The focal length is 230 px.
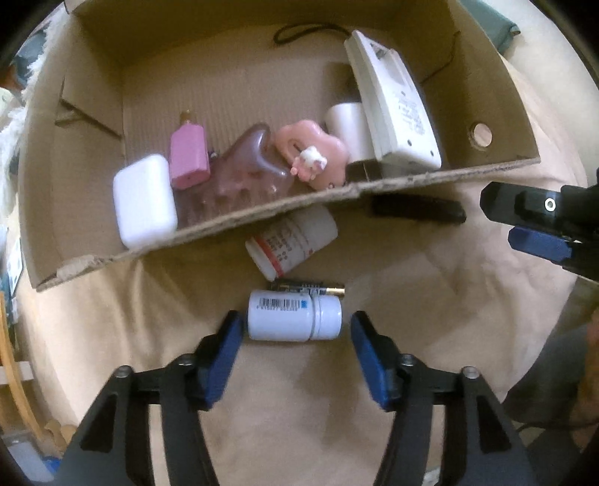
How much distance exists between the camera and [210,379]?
66 millimetres

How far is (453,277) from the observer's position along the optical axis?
0.14 meters

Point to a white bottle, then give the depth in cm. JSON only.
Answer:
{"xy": [291, 318], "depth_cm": 10.8}

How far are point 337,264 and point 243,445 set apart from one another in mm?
134

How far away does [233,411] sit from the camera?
0.11 m

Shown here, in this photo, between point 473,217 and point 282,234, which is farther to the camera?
point 473,217

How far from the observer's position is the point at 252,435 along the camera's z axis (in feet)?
0.36

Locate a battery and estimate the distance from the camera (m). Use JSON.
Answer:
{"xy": [318, 288], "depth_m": 0.131}

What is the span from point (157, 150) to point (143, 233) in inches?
2.72

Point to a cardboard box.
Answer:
[261, 213]

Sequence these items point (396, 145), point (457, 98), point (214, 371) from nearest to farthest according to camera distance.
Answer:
1. point (214, 371)
2. point (396, 145)
3. point (457, 98)

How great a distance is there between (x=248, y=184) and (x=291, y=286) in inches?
2.69

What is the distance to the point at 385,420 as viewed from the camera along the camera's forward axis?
0.12 meters

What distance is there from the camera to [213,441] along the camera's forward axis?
106mm

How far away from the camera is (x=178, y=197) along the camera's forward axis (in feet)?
0.43

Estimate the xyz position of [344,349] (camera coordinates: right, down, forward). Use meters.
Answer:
(0.028, 0.057, 0.127)

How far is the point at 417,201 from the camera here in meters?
0.15

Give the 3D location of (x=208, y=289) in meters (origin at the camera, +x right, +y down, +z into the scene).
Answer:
(-0.053, 0.021, 0.129)

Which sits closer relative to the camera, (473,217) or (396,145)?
(396,145)

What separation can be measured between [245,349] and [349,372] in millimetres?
64
